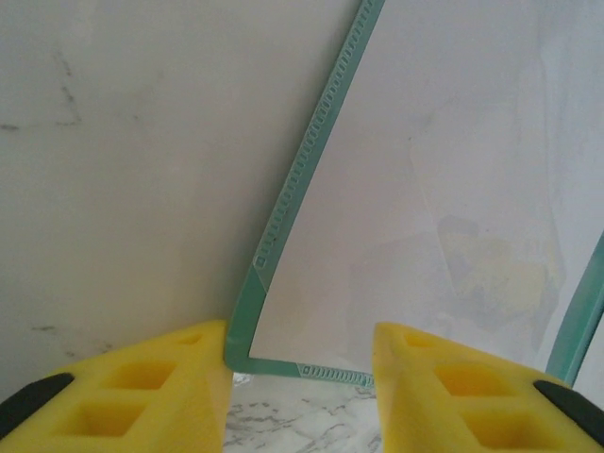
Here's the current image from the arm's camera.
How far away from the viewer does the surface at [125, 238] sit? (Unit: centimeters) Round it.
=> The depth is 8 centimeters.
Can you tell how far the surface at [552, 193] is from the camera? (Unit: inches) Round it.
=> 7 inches, roughly.
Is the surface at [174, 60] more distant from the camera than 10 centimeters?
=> No
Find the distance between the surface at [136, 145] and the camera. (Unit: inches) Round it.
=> 3 inches or so.
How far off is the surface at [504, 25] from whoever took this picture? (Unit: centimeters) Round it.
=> Roughly 13 centimeters.
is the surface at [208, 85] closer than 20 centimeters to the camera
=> Yes
